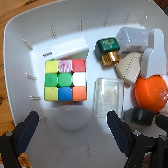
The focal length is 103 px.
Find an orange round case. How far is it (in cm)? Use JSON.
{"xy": [151, 93], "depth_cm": 12.8}
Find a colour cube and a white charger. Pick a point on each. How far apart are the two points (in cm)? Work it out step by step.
Colour cube: at (65, 82), depth: about 12.7 cm
White charger: at (69, 49), depth: about 14.3 cm
Gap in the image plane: about 4.9 cm
Depth gap = 14.3 - 12.7 = 1.6 cm
Straight-line distance = sqrt(gap in the image plane^2 + depth gap^2) = sqrt(4.9^2 + 1.6^2) = 5.2 cm
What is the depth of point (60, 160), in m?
0.134
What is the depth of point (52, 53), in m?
0.143
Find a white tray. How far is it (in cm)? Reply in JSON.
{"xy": [15, 43], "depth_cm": 13.9}
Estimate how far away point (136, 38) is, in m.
0.130
